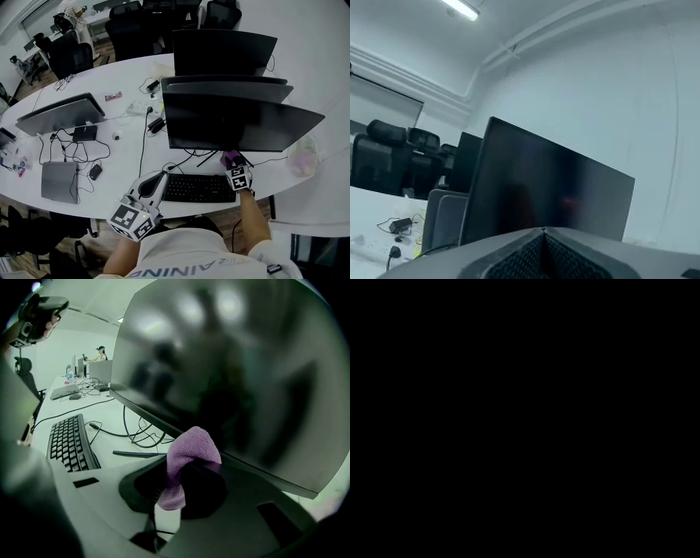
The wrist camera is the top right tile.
Checking the point at [627, 69] against the monitor located at [547, 186], the one with less depth is the monitor located at [547, 186].
From the viewpoint of this photo, the point at [458, 208] is 0.44 metres away.
Along the camera's viewing axis, the point at [485, 109] is 3.24 metres out.
Looking through the camera, the point at [466, 120] is about 3.54 metres away.
The point at [593, 142] sits 1.27 metres from the camera.
From the monitor located at [547, 186] to the point at [458, 208] it is 0.31 metres.
Ranking the point at [501, 50] and the point at [447, 118] by depth, the farther comes out as the point at [447, 118].
The real-world distance between the point at [627, 69] and the point at [466, 120] is approximately 3.26 metres.
